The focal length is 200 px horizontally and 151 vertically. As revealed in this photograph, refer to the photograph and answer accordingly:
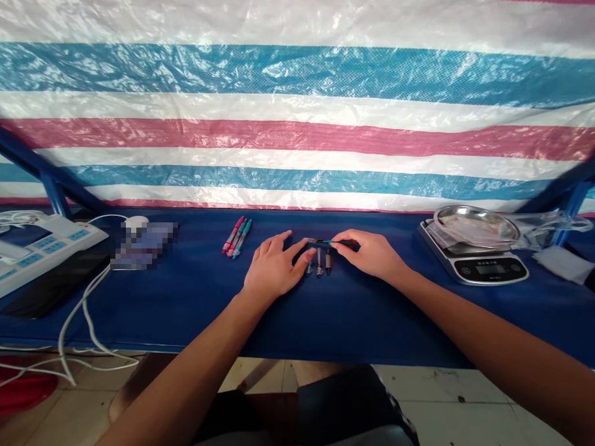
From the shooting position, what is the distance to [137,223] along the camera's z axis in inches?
21.05

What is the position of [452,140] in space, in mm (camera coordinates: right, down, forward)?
(299, -210, 368)

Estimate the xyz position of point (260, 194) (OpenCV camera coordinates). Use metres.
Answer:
(-0.097, -0.101, 0.558)

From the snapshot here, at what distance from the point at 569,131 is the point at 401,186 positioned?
28.2cm

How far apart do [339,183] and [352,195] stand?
0.184ft

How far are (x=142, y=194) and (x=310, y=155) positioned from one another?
490mm

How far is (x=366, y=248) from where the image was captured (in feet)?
1.162

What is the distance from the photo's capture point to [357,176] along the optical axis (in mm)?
481

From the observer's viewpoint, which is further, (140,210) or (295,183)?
(140,210)

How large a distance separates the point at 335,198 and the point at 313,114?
0.249 metres

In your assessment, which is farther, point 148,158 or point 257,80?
point 148,158

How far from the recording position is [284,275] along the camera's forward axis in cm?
34.9

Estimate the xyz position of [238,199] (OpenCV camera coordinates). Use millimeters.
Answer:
(-159, -85, 570)

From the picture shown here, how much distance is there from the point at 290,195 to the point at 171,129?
307 mm

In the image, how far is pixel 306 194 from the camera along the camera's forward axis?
1.745 ft

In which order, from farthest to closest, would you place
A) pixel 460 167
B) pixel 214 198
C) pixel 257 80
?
pixel 214 198 → pixel 460 167 → pixel 257 80

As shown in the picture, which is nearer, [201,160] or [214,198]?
[201,160]

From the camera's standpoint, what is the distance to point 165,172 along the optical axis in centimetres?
53.4

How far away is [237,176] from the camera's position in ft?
1.720

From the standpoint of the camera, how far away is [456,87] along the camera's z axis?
0.968 ft

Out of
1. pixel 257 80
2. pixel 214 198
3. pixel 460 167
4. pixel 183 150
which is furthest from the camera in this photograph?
pixel 214 198

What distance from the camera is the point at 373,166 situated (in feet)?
1.477

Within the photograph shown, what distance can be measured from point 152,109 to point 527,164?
0.747m
